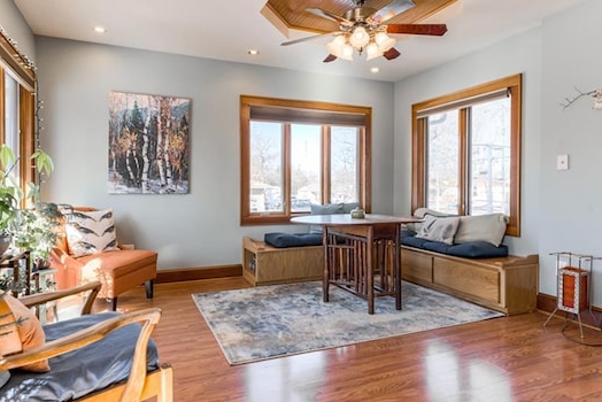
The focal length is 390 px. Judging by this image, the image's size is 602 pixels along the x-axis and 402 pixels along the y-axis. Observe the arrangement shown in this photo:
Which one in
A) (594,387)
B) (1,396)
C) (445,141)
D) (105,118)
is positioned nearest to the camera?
(1,396)

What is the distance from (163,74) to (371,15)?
2518mm

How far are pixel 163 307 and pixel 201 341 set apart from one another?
93 cm

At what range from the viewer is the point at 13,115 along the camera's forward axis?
11.0 ft

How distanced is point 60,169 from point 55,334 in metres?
2.82

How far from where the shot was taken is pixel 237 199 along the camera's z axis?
4.72 m

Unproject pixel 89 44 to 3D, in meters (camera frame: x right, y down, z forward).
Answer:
(-2.24, -1.66, 3.95)

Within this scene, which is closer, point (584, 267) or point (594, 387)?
point (594, 387)

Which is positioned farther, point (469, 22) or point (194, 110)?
point (194, 110)

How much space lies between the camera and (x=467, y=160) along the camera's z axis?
15.1 ft

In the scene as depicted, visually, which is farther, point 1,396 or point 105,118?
point 105,118

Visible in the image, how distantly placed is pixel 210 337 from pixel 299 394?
99 centimetres

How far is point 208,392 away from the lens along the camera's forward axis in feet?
6.91

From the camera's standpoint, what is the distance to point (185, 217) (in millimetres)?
4476

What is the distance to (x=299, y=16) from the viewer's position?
3.55 m

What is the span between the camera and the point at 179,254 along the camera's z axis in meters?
4.45

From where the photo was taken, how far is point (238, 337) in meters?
2.85

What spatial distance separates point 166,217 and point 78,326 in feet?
8.82

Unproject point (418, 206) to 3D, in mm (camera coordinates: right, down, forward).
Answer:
(1582, 66, 5264)

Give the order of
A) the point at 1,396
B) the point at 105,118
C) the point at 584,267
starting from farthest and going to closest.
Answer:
the point at 105,118
the point at 584,267
the point at 1,396

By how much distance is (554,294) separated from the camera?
349 cm

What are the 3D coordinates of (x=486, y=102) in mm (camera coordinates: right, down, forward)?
(2011, -1070, 4233)

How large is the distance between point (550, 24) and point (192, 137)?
3.72m
